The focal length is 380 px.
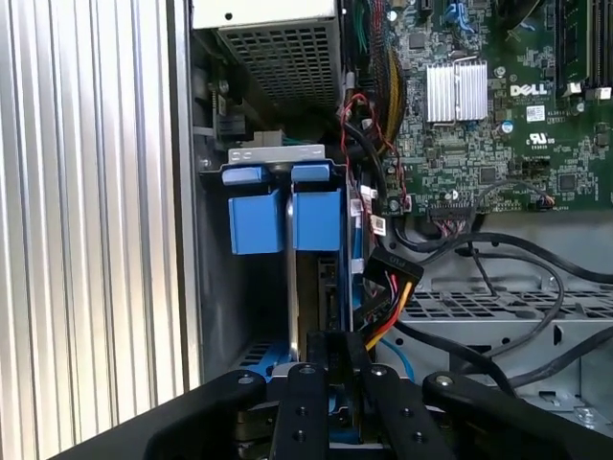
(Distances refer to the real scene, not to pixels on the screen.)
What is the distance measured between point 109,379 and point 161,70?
0.29 m

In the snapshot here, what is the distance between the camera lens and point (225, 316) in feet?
0.70

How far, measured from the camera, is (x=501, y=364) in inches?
8.52

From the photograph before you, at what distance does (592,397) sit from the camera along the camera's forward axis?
20.2cm

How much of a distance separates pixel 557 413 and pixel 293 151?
19.5cm

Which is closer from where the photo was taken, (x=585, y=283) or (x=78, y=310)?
(x=585, y=283)

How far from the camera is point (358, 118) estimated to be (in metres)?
0.25

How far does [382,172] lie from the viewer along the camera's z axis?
24.0 centimetres

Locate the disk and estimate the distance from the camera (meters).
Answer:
(317, 221), 0.170 meters

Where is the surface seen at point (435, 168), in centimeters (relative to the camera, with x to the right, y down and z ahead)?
(9.9, -5.1, 29.3)

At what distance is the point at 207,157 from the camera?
0.18 meters

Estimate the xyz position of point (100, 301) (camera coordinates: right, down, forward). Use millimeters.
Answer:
(-195, 63, 354)

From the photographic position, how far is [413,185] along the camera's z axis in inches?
11.67

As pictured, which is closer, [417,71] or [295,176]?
[295,176]

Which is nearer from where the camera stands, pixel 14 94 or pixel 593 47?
pixel 593 47

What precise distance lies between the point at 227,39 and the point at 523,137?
0.761ft

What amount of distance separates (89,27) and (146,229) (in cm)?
18.9

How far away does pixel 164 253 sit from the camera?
345 millimetres
